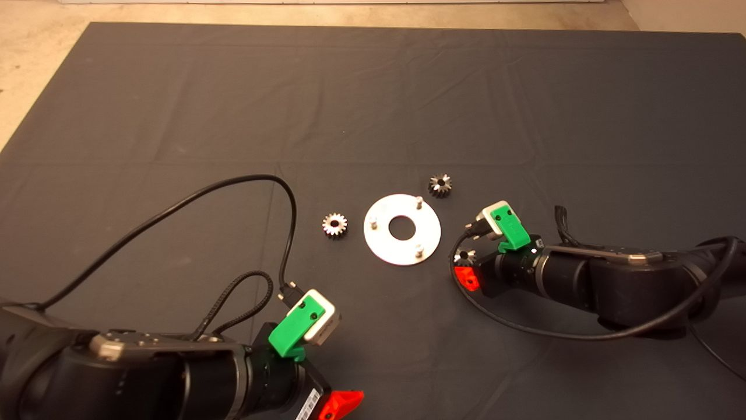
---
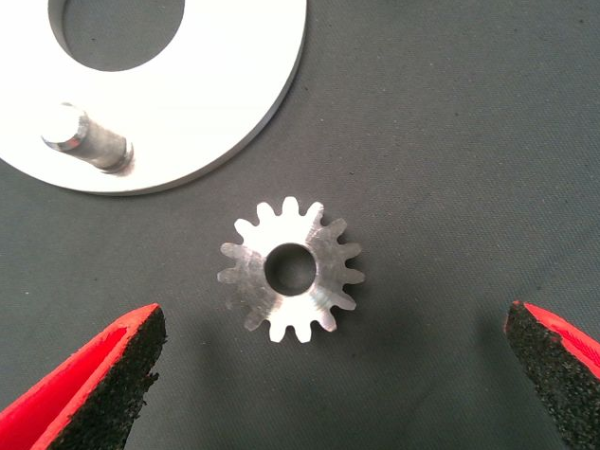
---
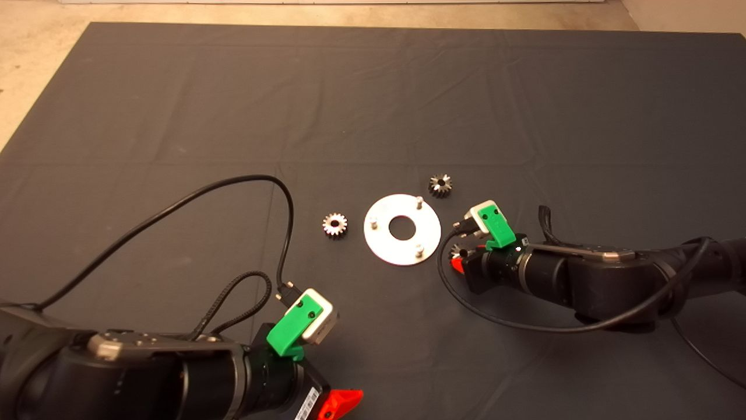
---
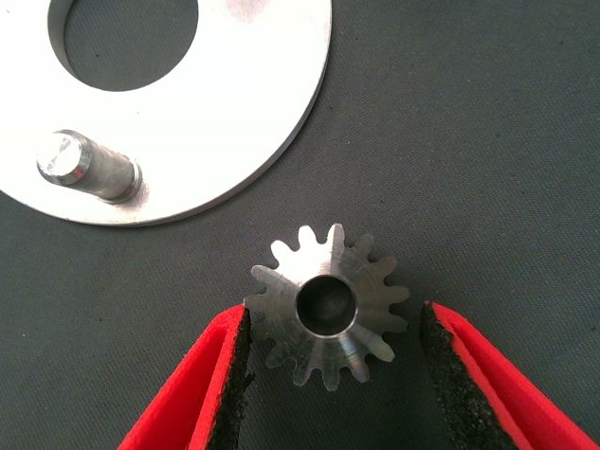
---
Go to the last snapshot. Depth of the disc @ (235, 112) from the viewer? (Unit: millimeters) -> Close to 114 mm.
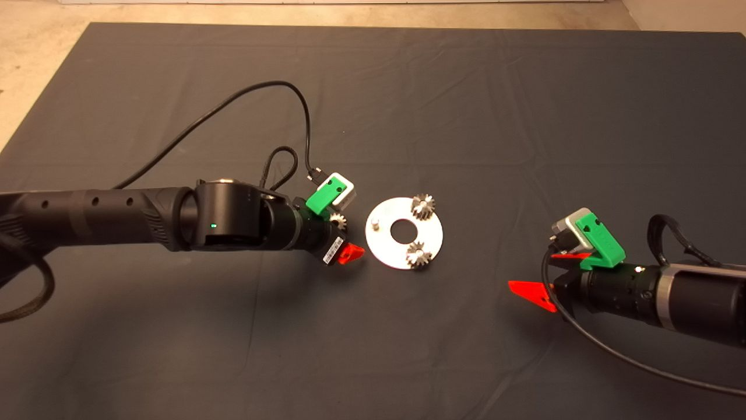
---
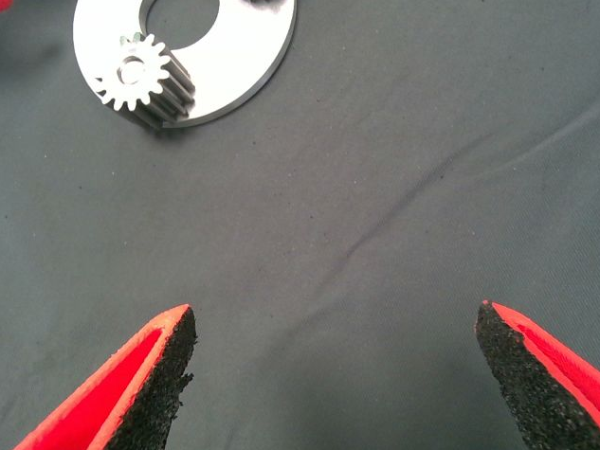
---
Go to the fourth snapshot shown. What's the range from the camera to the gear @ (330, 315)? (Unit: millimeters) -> 108 mm or so.
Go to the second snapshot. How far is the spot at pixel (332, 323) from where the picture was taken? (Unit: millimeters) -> Somewhere near 102 mm.
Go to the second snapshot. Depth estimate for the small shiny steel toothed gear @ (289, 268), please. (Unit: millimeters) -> I'd estimate 126 mm.
